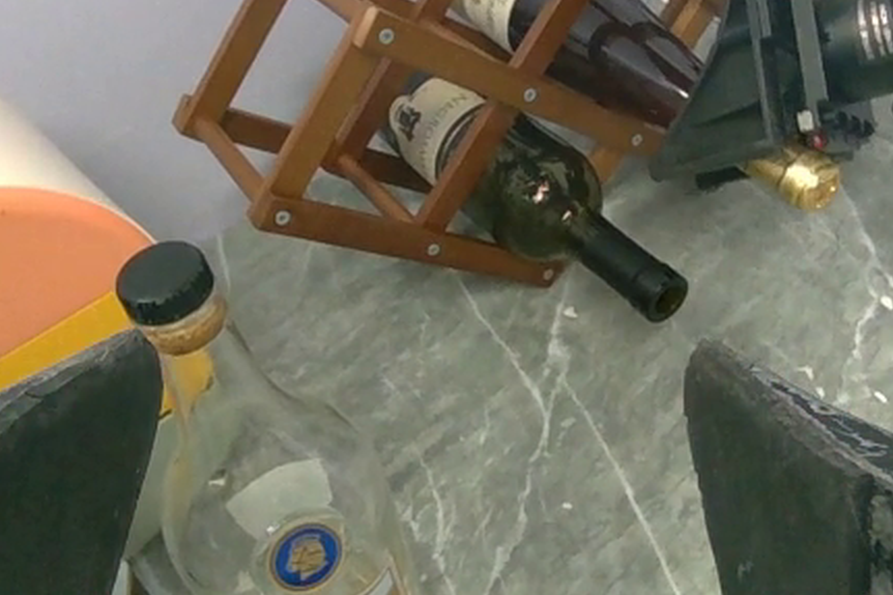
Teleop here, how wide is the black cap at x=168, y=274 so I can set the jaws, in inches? 1.1 inches
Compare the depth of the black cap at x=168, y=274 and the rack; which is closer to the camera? the black cap
